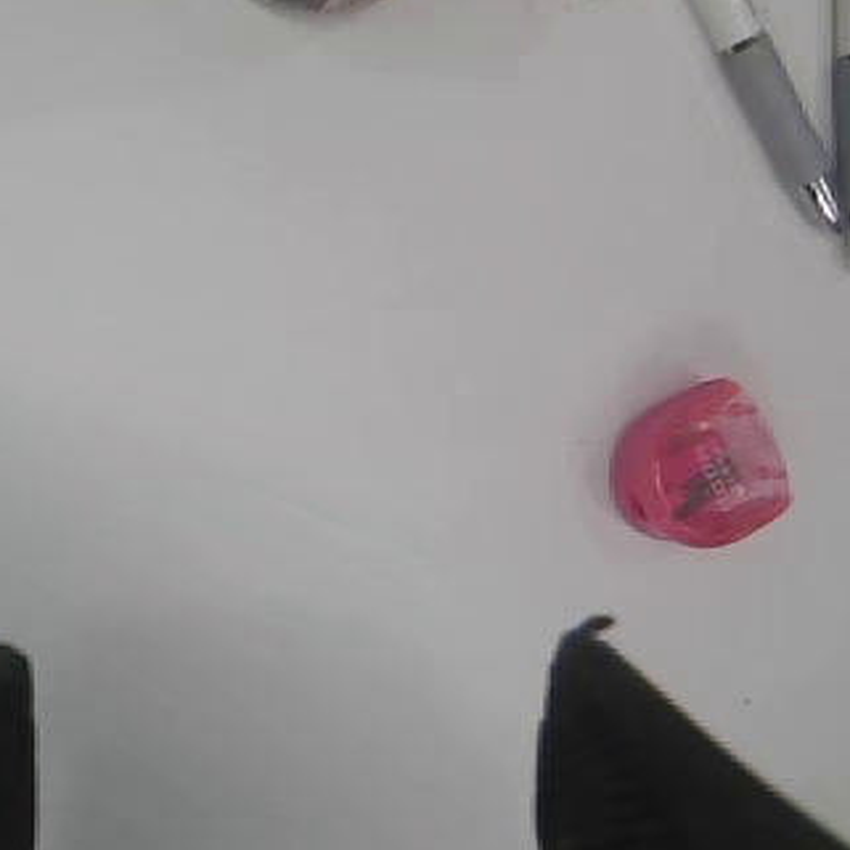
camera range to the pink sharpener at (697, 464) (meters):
0.322
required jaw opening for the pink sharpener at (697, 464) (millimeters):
40
